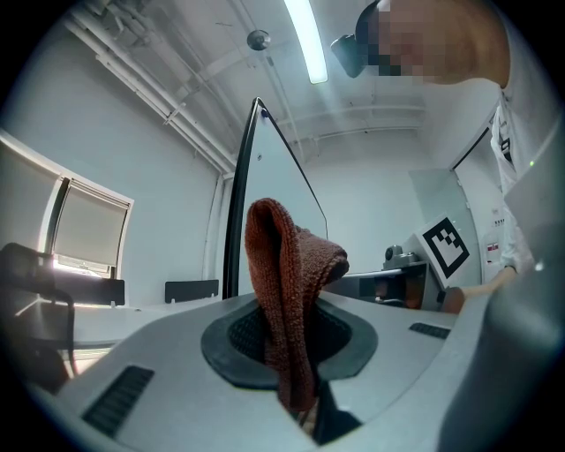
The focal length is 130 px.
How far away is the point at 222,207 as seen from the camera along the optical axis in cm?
215.8

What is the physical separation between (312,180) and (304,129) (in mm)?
912

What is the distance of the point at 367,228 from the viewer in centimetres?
152.0

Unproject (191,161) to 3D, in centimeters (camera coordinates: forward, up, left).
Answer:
(159.5, 92.9, 134.1)

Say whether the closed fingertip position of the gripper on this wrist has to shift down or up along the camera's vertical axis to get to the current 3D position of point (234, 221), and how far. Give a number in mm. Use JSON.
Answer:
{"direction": "up", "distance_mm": 59}

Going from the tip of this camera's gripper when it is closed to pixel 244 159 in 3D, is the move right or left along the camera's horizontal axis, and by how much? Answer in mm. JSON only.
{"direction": "left", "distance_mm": 80}

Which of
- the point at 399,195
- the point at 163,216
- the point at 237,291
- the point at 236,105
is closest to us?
the point at 237,291

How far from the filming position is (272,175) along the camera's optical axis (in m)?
0.328

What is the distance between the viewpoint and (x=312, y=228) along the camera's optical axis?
70.3 centimetres

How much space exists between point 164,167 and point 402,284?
2.100 meters

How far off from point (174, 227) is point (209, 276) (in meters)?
0.858

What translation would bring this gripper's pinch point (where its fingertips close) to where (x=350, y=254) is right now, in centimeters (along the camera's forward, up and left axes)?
(141.0, -31.1, -81.7)

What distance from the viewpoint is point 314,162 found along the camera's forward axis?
209.0cm

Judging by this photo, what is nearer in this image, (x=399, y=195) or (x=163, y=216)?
(x=163, y=216)

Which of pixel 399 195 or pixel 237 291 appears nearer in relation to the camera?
pixel 237 291

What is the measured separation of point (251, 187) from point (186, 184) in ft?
6.227

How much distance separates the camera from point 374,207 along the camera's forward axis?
154.5 centimetres

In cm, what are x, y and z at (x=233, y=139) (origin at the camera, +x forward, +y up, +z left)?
(226.2, 167.2, 98.5)

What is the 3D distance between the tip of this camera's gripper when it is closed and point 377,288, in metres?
0.092

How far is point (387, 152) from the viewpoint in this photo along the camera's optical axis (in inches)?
64.71

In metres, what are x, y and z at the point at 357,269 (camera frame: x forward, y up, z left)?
(1.446, -0.538, -0.882)

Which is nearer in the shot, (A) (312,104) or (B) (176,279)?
(B) (176,279)

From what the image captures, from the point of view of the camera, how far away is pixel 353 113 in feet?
5.228

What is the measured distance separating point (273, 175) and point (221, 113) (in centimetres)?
246.6

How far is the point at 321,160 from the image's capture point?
2056 mm

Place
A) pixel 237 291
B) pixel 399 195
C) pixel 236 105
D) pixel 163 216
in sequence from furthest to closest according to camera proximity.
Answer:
pixel 236 105
pixel 399 195
pixel 163 216
pixel 237 291

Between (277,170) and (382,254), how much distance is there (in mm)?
1649
